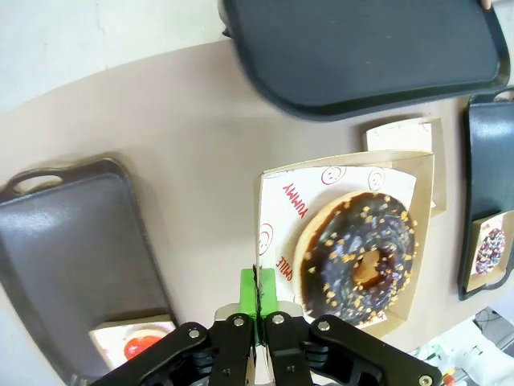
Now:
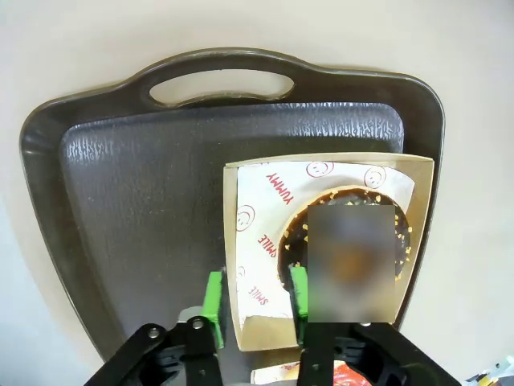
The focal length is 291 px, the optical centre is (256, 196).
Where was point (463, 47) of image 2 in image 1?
[162, 115]
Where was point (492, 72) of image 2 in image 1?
[196, 120]
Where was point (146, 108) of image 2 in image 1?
[16, 196]
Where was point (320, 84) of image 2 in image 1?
[70, 174]
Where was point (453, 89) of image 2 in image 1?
[158, 147]
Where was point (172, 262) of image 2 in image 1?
[44, 270]
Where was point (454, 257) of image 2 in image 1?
[213, 260]
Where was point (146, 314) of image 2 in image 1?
[42, 303]
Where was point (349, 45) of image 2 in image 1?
[87, 146]
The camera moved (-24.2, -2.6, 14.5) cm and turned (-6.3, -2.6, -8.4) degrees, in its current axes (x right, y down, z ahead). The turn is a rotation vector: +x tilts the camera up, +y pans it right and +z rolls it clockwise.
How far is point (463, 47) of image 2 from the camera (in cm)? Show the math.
In image 1: (162, 115)
Lens distortion: too large to triangulate
Depth: about 16.6 cm
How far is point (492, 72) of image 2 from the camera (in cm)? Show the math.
In image 1: (196, 120)
Lens distortion: too large to triangulate
Depth: about 17.2 cm
